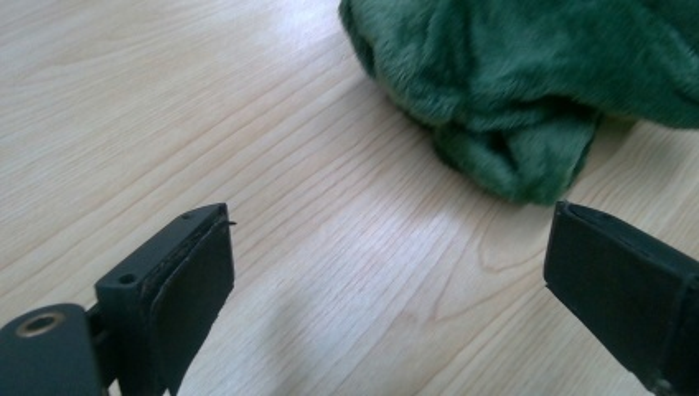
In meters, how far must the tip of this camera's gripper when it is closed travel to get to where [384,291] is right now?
0.034

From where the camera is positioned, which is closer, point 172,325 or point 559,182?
point 172,325

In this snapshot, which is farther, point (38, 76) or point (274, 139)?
point (38, 76)

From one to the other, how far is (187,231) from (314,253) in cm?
7.1

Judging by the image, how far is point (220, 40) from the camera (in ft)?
0.667

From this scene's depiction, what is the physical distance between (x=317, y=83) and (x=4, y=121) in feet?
0.523

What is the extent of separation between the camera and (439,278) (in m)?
0.135

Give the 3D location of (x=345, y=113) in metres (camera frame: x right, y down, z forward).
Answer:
(-0.002, -0.041, 0.174)

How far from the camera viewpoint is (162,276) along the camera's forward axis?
0.210ft

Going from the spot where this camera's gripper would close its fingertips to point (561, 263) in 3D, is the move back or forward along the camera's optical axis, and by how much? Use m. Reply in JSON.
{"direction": "back", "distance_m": 0.025}

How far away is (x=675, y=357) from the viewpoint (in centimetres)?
6.2

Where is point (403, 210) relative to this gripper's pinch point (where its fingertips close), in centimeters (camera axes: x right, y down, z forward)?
(1.2, -0.2, 3.5)

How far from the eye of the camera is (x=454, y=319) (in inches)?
5.03

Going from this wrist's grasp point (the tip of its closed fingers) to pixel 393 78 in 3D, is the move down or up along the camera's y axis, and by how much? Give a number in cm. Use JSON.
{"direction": "up", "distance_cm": 4.9}

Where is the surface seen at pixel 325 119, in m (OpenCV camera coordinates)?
(-0.012, -0.038, 0.173)

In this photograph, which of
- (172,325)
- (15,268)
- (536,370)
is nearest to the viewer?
(172,325)

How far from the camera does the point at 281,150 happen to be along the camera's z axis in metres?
0.165

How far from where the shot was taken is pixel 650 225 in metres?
0.141

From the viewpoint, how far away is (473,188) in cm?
15.2

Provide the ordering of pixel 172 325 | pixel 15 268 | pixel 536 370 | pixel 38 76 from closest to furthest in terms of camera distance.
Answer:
pixel 172 325
pixel 536 370
pixel 15 268
pixel 38 76

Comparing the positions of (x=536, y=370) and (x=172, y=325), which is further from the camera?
(x=536, y=370)

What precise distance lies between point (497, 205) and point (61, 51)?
24.9 cm

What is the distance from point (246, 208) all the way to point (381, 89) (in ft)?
0.292

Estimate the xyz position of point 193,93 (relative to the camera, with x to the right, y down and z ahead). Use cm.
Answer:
(-8.1, -5.4, 18.5)

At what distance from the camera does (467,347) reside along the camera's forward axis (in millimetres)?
123

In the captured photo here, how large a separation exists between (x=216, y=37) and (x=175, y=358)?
7.47 inches

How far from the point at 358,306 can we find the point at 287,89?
114 mm
